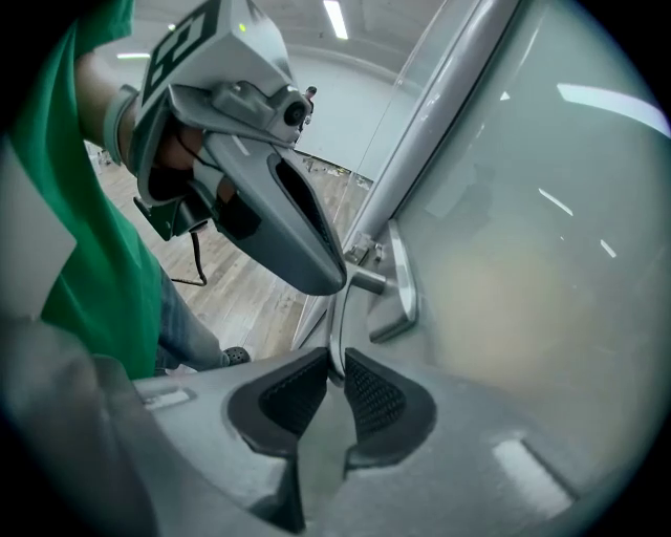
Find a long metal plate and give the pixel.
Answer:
[404,280]

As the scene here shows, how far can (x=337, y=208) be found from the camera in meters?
2.444

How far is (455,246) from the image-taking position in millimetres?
111

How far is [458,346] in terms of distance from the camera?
78 mm

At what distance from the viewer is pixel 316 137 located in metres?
3.205

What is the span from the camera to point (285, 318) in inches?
42.90

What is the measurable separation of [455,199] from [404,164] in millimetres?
92

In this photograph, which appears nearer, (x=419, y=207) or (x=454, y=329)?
(x=454, y=329)

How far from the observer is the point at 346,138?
10.601 feet

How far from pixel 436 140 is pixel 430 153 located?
0.018m

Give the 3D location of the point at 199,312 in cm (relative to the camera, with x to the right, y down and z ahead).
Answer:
(-93.4, 29.7, 87.0)

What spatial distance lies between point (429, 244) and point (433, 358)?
103 millimetres

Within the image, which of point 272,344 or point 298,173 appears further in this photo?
point 272,344

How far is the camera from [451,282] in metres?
0.105

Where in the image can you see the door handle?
(339, 314)

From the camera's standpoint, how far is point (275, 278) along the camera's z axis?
125.9 cm

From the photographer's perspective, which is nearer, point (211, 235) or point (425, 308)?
point (425, 308)

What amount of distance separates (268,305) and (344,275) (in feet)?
3.793

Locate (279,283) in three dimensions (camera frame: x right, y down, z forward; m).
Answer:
(-0.462, 0.122, 1.244)
